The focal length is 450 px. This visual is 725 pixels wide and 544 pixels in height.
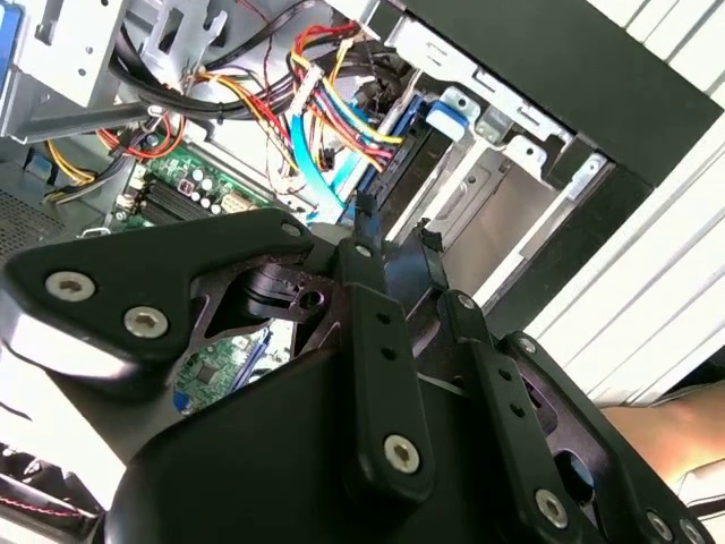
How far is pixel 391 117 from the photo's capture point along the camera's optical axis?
0.675ft

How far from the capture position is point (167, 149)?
33.6cm

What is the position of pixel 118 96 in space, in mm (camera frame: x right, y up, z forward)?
(-162, 115, 297)

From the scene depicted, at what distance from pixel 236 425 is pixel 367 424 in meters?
0.02

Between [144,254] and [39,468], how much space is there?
350 millimetres

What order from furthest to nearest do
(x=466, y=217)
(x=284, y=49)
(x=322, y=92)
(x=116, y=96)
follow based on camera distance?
(x=466, y=217), (x=284, y=49), (x=116, y=96), (x=322, y=92)

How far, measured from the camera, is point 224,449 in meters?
0.06

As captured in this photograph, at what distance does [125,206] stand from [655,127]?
35.0cm

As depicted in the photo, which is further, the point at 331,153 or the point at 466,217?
the point at 466,217

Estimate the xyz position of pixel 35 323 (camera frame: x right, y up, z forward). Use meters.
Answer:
(-0.045, -0.007, 0.061)

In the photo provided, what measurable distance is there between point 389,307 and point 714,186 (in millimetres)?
370

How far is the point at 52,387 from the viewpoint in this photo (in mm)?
64

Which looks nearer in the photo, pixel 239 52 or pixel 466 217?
pixel 239 52

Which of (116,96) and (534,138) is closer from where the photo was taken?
(534,138)

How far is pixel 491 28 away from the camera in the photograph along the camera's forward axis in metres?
0.16

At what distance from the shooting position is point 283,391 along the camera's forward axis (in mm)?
74

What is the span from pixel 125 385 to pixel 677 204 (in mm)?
409

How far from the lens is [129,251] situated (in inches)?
3.12

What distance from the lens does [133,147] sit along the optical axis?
0.33 m

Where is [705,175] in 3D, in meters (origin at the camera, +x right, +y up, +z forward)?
(0.265, 0.073, 0.341)

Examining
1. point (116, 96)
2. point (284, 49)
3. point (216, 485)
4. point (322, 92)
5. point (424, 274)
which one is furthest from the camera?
point (284, 49)

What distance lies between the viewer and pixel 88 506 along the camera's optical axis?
31.6cm

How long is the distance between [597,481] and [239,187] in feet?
1.07
